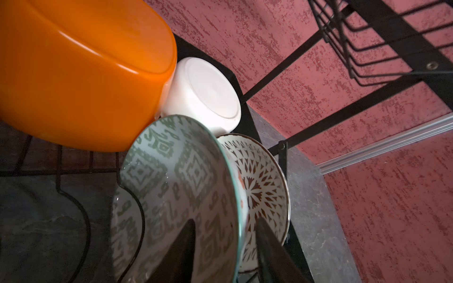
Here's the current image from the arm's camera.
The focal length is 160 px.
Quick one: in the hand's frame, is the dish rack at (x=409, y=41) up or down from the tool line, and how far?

up: 9 centimetres

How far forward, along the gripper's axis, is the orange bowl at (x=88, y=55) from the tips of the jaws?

3 centimetres

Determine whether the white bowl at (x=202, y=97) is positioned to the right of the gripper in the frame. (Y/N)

N

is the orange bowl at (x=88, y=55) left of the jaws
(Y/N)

Y

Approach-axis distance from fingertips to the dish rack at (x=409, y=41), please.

9 centimetres

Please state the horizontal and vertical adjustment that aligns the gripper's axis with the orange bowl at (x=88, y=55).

left: 7 centimetres, then up: 9 centimetres

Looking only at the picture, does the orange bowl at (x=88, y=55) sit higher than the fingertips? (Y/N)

Y

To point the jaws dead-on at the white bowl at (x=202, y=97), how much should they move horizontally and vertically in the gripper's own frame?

left: 2 centimetres, then up: 5 centimetres

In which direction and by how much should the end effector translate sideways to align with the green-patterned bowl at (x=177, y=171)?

left: 4 centimetres

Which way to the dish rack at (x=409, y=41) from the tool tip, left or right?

right

